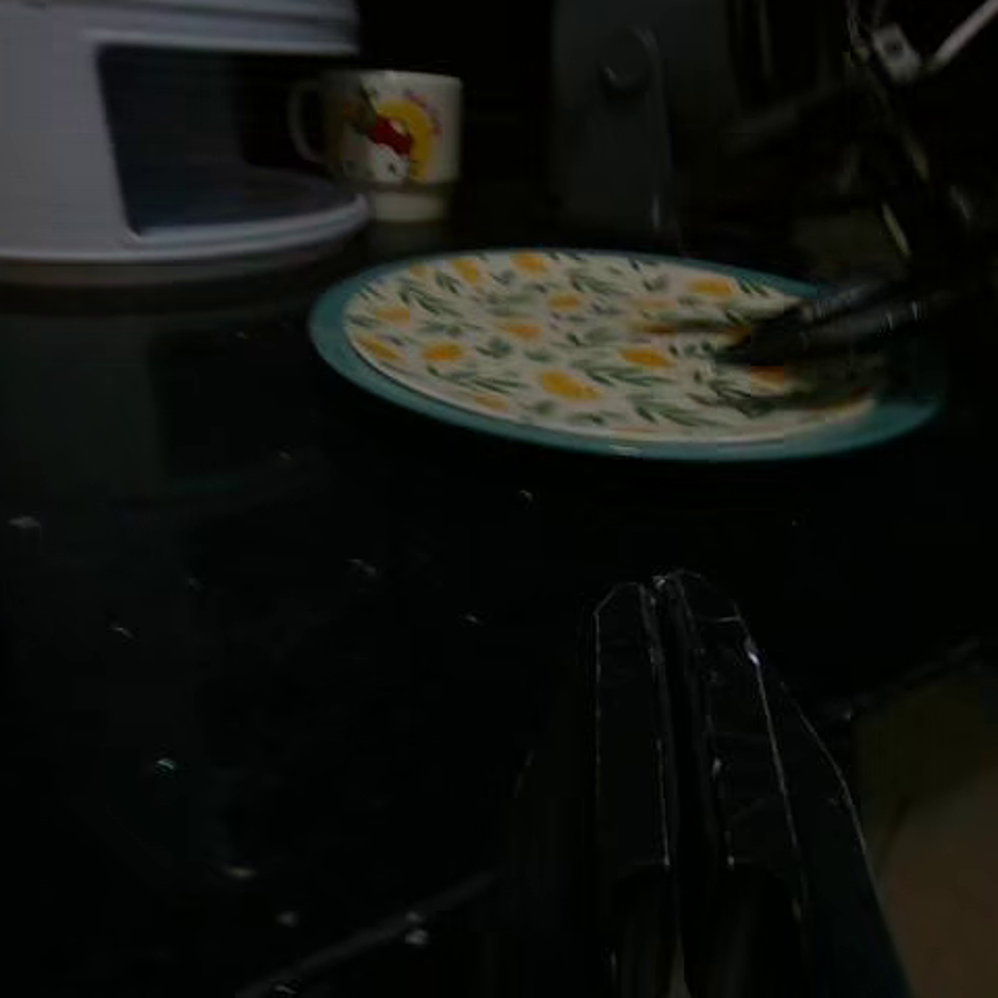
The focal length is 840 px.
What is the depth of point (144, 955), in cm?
10.8
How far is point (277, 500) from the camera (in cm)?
21.2
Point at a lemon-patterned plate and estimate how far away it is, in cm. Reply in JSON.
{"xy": [564, 348], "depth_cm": 30.0}
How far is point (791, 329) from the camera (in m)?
0.290
